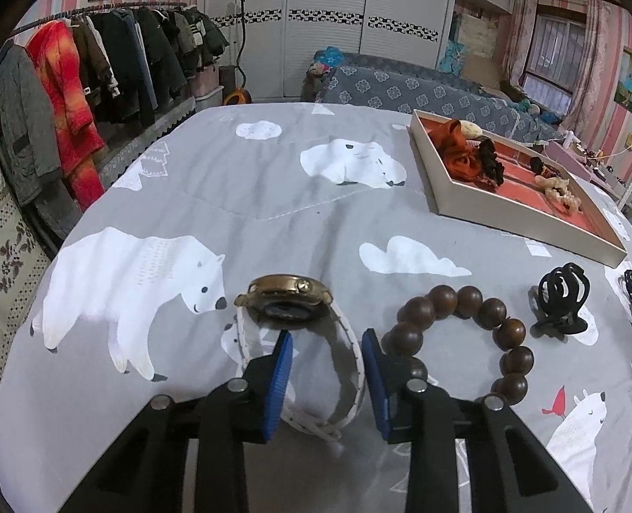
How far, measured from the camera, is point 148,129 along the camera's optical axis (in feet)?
4.34

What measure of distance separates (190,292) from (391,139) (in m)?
0.30

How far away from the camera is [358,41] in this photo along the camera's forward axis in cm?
238.2

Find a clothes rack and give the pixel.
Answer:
(90,73)

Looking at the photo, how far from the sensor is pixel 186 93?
184.1cm

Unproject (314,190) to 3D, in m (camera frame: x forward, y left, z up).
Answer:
(0.221, 0.001, 0.056)

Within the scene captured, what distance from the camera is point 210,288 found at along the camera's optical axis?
0.493 ft

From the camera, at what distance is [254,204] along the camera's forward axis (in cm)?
20.6

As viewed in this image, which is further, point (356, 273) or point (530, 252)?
point (530, 252)

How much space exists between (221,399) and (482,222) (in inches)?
9.58

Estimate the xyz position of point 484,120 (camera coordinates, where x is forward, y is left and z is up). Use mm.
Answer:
(1268, -1062, 886)

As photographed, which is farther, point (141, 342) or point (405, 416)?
point (141, 342)

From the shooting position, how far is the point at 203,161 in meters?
0.25

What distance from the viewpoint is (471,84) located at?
7.653 feet

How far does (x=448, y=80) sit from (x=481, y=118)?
5.608 ft

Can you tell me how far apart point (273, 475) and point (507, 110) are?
1984 mm

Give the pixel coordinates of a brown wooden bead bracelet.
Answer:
(466, 342)

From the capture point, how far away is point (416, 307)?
0.447ft

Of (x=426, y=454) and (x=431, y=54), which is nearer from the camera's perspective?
(x=426, y=454)

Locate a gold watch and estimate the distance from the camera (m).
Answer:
[288, 301], 0.120 m
